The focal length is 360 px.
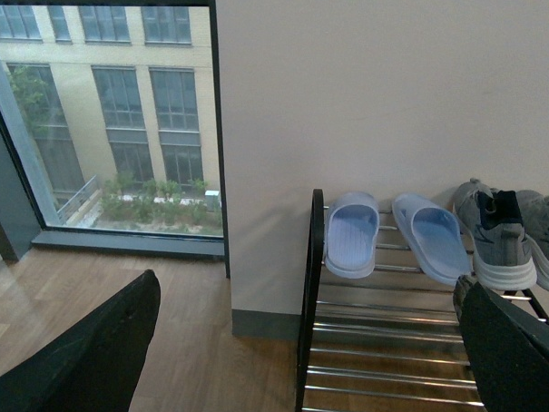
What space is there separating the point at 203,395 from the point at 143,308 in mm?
941

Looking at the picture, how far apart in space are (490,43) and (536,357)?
600mm

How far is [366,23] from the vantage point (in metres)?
0.530

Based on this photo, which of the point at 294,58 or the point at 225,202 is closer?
the point at 294,58

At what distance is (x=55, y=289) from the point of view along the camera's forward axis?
1205 mm

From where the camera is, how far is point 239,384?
3.026 ft

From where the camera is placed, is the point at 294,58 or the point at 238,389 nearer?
the point at 294,58

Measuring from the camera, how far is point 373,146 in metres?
0.631

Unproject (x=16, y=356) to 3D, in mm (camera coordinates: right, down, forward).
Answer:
(-722, 421, 999)

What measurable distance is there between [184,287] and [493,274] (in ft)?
3.096

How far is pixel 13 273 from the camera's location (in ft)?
4.118

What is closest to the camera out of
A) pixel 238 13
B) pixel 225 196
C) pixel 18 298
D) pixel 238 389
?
pixel 238 13

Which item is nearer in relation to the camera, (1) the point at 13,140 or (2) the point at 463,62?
(2) the point at 463,62

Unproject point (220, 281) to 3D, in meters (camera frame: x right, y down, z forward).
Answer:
(-0.182, 0.257, 1.228)

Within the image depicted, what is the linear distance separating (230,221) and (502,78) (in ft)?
1.742

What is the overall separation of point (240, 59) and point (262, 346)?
2.487 ft

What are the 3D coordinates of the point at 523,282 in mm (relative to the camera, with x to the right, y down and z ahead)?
(350, 108, 508)

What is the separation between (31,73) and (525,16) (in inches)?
47.60

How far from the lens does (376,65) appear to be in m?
0.561

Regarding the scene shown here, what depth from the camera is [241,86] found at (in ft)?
1.946

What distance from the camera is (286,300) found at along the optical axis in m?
0.855

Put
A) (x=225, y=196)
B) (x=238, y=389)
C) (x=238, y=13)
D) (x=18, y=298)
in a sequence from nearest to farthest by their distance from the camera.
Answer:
(x=238, y=13), (x=225, y=196), (x=238, y=389), (x=18, y=298)

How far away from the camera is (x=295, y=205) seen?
2.324 ft
